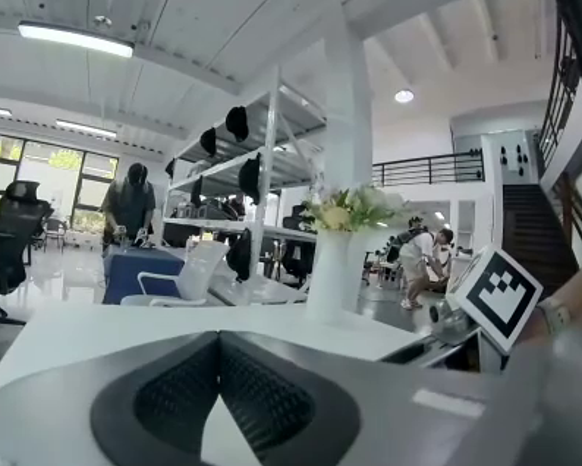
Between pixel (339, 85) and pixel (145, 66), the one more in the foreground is pixel (339, 85).
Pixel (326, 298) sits 0.6 m from the camera.
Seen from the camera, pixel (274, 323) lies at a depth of 0.5 m.
